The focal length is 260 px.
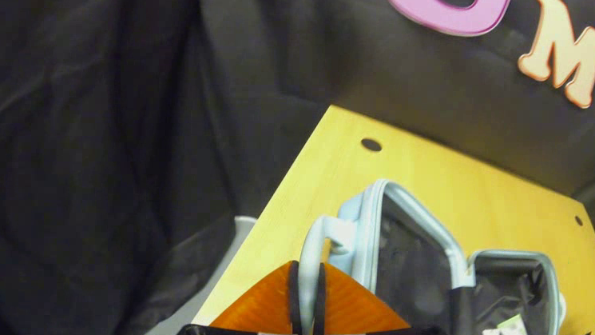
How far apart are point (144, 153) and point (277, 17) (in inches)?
19.62

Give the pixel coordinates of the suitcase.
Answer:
(512, 315)

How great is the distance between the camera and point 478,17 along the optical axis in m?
0.360

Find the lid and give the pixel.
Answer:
(396, 231)

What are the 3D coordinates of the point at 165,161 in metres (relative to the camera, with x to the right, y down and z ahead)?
(-0.352, -0.017, 0.620)

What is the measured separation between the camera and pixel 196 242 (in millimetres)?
925

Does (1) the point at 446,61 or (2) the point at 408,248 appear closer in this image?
(2) the point at 408,248

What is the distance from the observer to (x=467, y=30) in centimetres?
39.9

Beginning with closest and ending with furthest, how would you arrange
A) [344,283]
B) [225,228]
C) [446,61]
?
[344,283]
[446,61]
[225,228]

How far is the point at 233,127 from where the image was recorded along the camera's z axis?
0.797 m

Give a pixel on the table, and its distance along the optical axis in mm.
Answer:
(488, 187), 527 mm

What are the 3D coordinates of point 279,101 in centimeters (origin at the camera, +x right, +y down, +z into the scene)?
(-5.3, -21.9, 73.3)

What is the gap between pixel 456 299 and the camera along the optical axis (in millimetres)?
253

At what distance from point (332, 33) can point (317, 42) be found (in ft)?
0.160

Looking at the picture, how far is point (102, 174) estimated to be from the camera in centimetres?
39.6

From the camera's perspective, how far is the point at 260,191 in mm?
1026

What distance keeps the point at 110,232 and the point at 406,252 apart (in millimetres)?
598

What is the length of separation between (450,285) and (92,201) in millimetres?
632

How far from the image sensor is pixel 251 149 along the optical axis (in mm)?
863

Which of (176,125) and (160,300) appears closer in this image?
(176,125)
